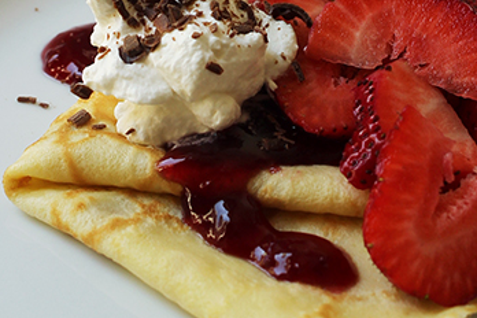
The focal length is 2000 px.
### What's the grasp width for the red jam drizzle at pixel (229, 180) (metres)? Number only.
0.031

